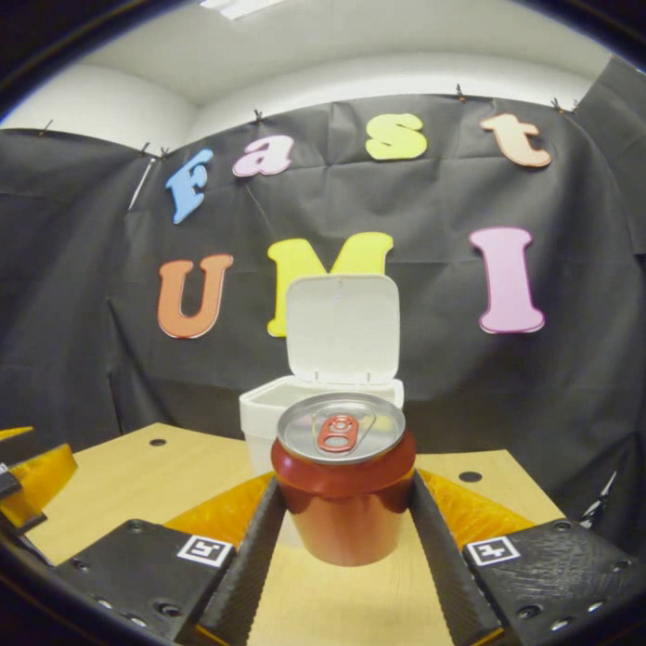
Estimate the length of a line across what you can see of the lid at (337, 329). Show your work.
True size ≈ 19.3 cm
Edge pixels: (286, 329), (398, 329)
Apparent size = 398 - 286 = 112 px
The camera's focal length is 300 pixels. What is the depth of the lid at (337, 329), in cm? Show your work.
Distance from the camera = focal length · true size / apparent size = 300 · 19.3 / 112 = 51.7 cm
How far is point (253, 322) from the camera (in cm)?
81.9
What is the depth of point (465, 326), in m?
0.672
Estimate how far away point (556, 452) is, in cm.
62.3
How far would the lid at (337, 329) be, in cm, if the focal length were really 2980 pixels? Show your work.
Distance from the camera = focal length · true size / apparent size = 2980 · 19.3 / 112 = 513.5 cm
